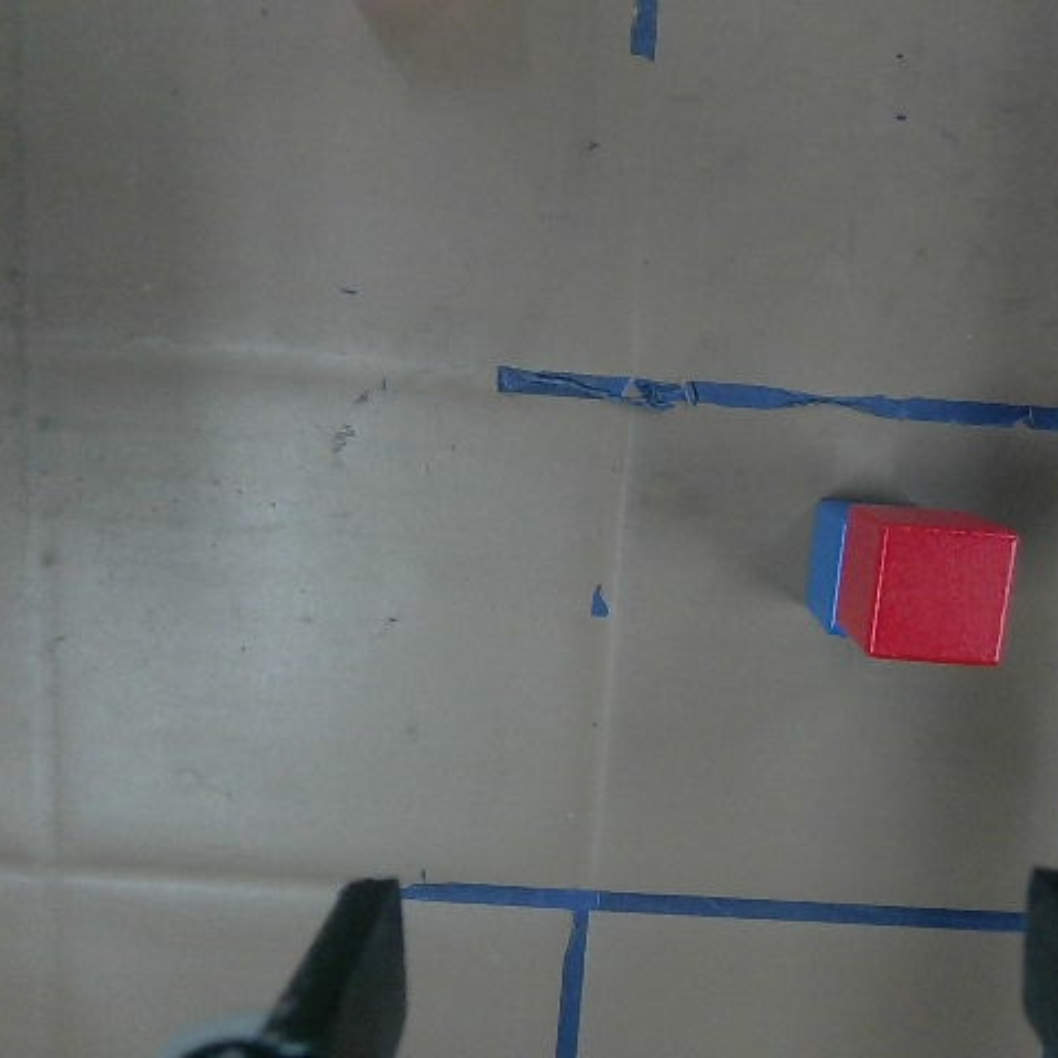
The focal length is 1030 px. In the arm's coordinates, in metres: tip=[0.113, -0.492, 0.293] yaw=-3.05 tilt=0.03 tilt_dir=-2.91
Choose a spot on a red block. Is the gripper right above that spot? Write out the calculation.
Red block: pixel (929, 574)
Spot straight below the gripper: (640, 587)
Gap right in the picture ≈ 0.100 m
Gap up in the picture ≈ 0.018 m
Picture right, in the arm's axes = (cos(yaw), sin(yaw)) = (cos(-3.05), sin(-3.05)) = (-0.996, -0.091)
Picture up, in the arm's axes = (-sin(yaw), cos(yaw)) = (0.091, -0.996)
Move = gap right * picture right + gap up * picture up = 0.100 * (-0.996, -0.091) + 0.018 * (0.091, -0.996) = (-0.098, -0.027) m
Target = tip + move = (0.113, -0.492) + (-0.098, -0.027) = (0.015, -0.519) m
Length of the move = sqrt((-0.098)^2 + (-0.027)^2) = 0.102 m
Lined up (within 0.02 m)? 0.102 >= 0.02, so no
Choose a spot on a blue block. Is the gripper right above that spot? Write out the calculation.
Blue block: pixel (832, 516)
Spot straight below the gripper: (640, 587)
Gap right in the picture ≈ 0.079 m
Gap up in the picture ≈ 0.032 m
Picture right, in the arm's axes = (cos(yaw), sin(yaw)) = (cos(-3.05), sin(-3.05)) = (-0.996, -0.091)
Picture up, in the arm's axes = (-sin(yaw), cos(yaw)) = (0.091, -0.996)
Move = gap right * picture right + gap up * picture up = 0.079 * (-0.996, -0.091) + 0.032 * (0.091, -0.996) = (-0.076, -0.039) m
Target = tip + move = (0.113, -0.492) + (-0.076, -0.039) = (0.037, -0.531) m
Length of the move = sqrt((-0.076)^2 + (-0.039)^2) = 0.085 m
Lined up (within 0.02 m)? 0.085 >= 0.02, so no
